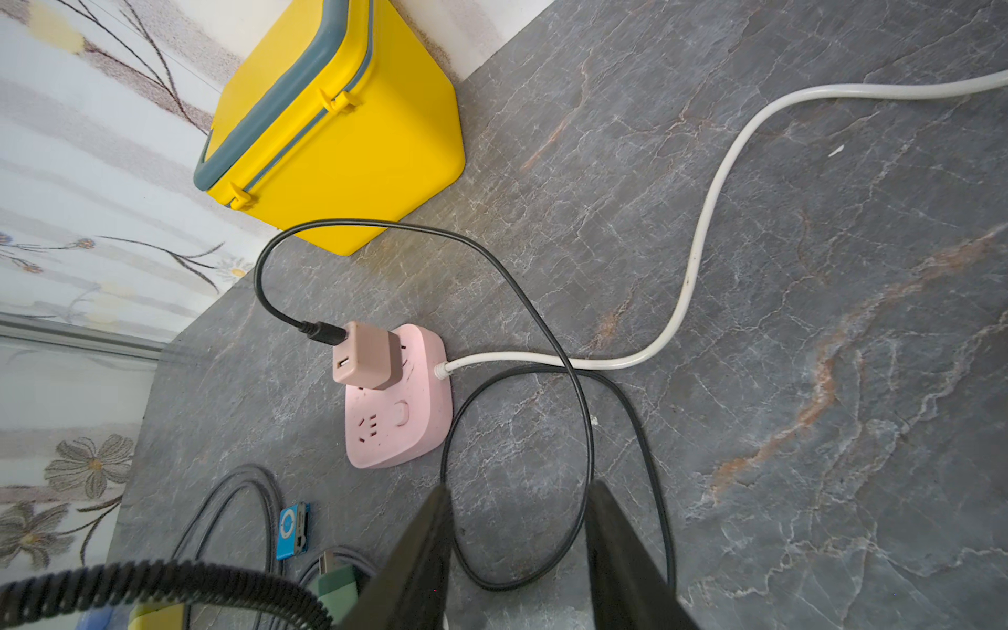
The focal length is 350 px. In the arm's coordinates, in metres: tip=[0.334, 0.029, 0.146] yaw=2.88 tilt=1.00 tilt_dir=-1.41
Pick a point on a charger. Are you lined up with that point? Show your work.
Charger: pixel (365, 355)
Going straight down, the gripper lands at: (643, 491)
Offset right in the picture ≈ -0.171 m
Offset up in the picture ≈ 0.082 m
Picture right, in the arm's axes = (cos(yaw), sin(yaw)) = (cos(2.88), sin(2.88)) = (-0.966, 0.259)
Picture up, in the arm's axes = (-sin(yaw), cos(yaw)) = (-0.259, -0.966)
Move = offset right × picture right + offset up × picture up = -0.171 × (-0.966, 0.259) + 0.082 × (-0.259, -0.966) = (0.144, -0.124) m
Target = tip + move = (0.334, 0.029) + (0.144, -0.124) = (0.478, -0.095) m
Length of the move = √(0.144² + (-0.124)²) = 0.190 m
Lined up (within 0.02 m)? 0.190 ≥ 0.02, so no
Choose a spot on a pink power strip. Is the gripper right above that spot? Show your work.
Pink power strip: pixel (401, 421)
Going straight down, the gripper lands at: (643, 491)
Offset right in the picture ≈ -0.162 m
Offset up in the picture ≈ 0.041 m
Picture right, in the arm's axes = (cos(yaw), sin(yaw)) = (cos(2.88), sin(2.88)) = (-0.966, 0.259)
Picture up, in the arm's axes = (-sin(yaw), cos(yaw)) = (-0.259, -0.966)
Move = offset right × picture right + offset up × picture up = -0.162 × (-0.966, 0.259) + 0.041 × (-0.259, -0.966) = (0.146, -0.082) m
Target = tip + move = (0.334, 0.029) + (0.146, -0.082) = (0.480, -0.053) m
Length of the move = √(0.146² + (-0.082)²) = 0.167 m
Lined up (within 0.02 m)? 0.167 ≥ 0.02, so no
